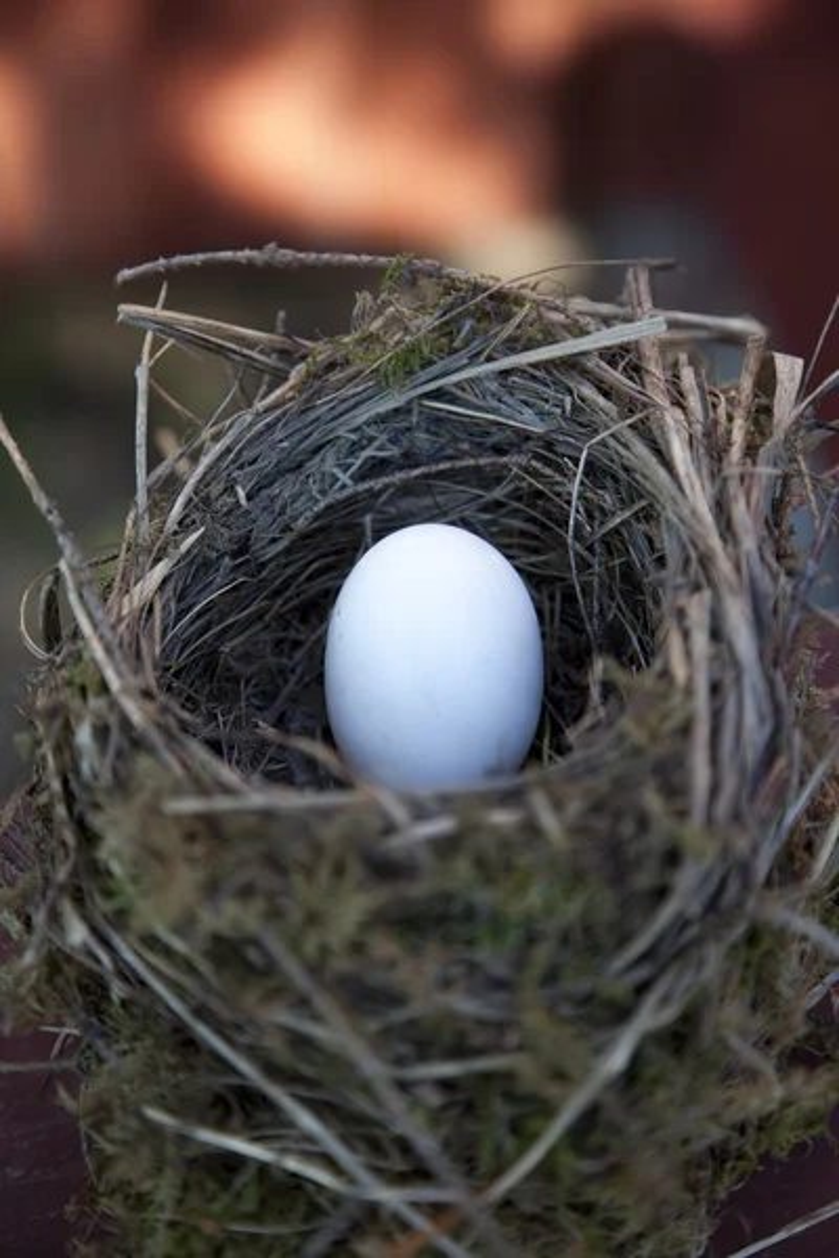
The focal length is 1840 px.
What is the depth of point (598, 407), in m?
0.306
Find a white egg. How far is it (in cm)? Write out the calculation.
Location: (433, 661)
Edge pixels: (433, 789), (435, 525)
Span in pixels = sqrt((435 - 433)^2 + (789 - 525)^2) = 264 px
Physical span: about 4.2 cm
Depth = focal length * physical span / span in pixels = 1840 * 4.2 / 264 = 29.3 cm
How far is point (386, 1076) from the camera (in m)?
0.228
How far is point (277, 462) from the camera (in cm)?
31.7
